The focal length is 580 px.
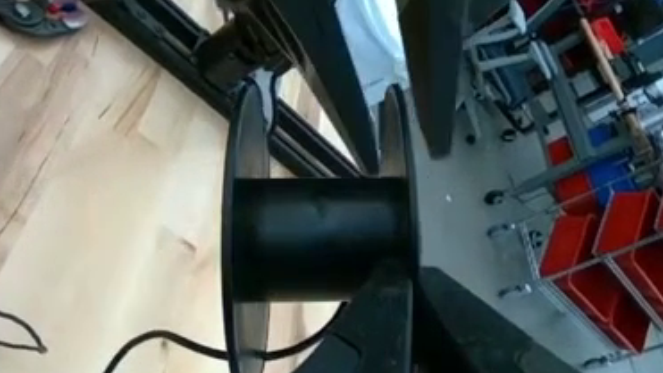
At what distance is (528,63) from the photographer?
11.847ft

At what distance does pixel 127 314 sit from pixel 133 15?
282 millimetres

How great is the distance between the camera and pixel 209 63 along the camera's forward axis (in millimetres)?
590

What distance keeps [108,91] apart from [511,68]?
3.44 m

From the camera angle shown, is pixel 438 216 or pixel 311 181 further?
pixel 438 216

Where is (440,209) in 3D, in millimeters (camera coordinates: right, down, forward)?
(566, 120, 2967)

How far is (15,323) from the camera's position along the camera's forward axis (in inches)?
14.52

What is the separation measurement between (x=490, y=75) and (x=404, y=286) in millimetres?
3710

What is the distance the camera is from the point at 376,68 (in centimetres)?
176.6

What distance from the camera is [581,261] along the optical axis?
3.01 m

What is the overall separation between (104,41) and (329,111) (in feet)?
1.42

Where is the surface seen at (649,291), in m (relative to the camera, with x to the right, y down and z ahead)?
(1.748, 0.579, 3.078)

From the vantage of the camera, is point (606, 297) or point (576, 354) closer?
point (606, 297)

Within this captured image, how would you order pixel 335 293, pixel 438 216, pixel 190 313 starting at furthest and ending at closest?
1. pixel 438 216
2. pixel 190 313
3. pixel 335 293

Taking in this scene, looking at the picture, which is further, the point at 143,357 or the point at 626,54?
the point at 626,54

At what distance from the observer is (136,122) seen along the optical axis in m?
0.52

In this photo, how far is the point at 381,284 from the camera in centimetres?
9.3

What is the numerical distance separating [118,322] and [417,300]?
0.38 meters

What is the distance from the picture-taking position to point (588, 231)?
10.206 feet

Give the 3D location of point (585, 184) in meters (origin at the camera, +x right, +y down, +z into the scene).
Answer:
(1.513, -0.010, 3.369)

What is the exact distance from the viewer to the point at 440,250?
2759 millimetres

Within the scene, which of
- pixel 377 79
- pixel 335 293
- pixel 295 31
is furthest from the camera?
pixel 377 79

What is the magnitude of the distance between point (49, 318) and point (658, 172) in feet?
11.12
